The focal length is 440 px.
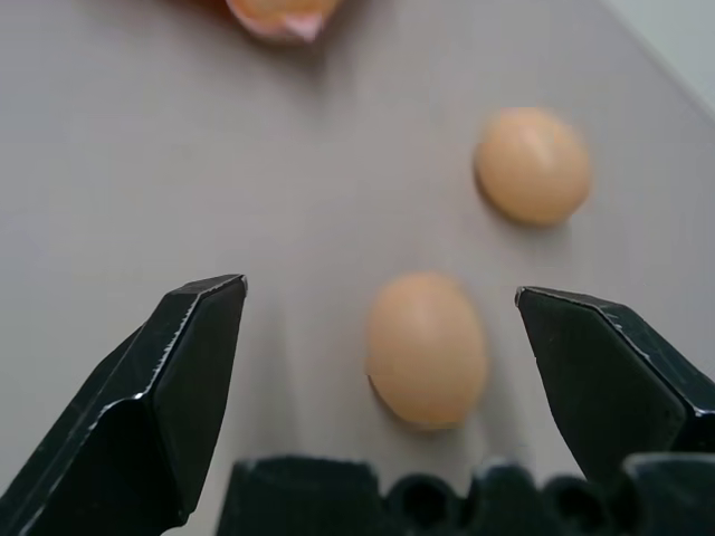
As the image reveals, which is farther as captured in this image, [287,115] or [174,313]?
[287,115]

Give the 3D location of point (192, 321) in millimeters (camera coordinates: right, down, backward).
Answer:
(-25, 8, -69)

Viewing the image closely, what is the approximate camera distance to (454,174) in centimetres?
17.7

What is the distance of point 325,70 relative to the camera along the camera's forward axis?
181 millimetres

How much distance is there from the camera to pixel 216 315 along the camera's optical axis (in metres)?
0.08

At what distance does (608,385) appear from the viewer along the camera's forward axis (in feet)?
0.23

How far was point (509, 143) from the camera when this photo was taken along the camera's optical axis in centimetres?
16.6

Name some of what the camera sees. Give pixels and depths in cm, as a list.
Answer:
- loose egg (427,350): 12.9 cm

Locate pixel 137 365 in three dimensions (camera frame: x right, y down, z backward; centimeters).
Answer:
(-2.9, 1.4, -6.1)

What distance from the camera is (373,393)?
0.13 m

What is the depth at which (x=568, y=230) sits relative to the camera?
0.18 m

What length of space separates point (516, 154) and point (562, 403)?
4.24 inches

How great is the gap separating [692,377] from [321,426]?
0.09 meters

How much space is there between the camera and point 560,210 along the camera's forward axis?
16.8 centimetres

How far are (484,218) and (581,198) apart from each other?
3.8 cm

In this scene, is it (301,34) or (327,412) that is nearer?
(327,412)

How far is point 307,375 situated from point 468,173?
0.10 m

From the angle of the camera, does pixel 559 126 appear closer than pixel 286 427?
No
